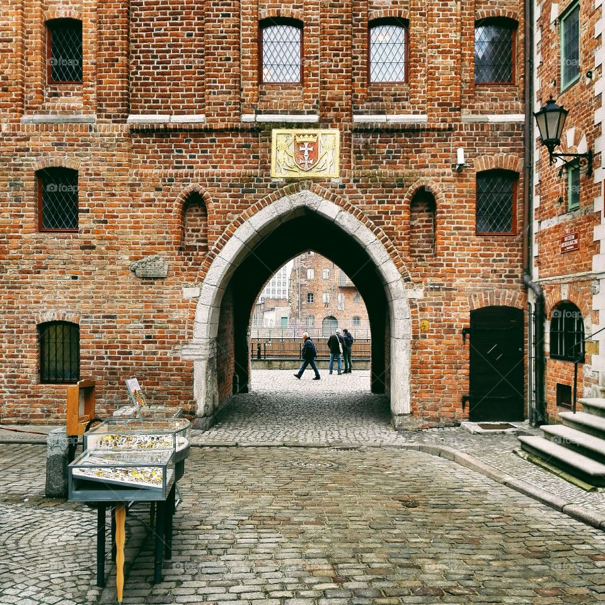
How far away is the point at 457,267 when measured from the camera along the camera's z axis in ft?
33.2

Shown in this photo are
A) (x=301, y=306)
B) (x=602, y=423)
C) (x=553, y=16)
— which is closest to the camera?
(x=602, y=423)

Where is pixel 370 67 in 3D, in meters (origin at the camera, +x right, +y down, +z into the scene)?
(1.34, -4.62, 10.46)

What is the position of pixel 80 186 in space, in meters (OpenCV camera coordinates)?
(-4.26, -2.23, 10.20)

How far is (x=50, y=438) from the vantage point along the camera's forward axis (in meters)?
6.45

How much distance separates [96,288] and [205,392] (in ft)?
9.51

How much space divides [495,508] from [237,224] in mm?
6574

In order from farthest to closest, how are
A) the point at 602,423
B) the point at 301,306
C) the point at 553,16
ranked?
the point at 301,306 → the point at 553,16 → the point at 602,423

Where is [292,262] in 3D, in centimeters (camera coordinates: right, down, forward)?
(-100, -411, 5466)

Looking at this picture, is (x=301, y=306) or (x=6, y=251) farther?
(x=301, y=306)

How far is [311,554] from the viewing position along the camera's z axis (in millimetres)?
4832

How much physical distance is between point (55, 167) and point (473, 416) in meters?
9.34

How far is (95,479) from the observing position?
3.89m

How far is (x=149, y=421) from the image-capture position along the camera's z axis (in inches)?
192

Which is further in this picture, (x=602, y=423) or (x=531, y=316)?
(x=531, y=316)

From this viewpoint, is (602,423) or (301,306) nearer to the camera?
(602,423)

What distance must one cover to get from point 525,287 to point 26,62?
10565 mm

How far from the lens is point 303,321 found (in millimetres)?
51812

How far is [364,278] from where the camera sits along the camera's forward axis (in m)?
15.4

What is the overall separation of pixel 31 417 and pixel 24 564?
6.26 m

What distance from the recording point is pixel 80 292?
10.2 metres

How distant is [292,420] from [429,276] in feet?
13.6

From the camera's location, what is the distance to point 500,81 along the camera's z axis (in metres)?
10.5
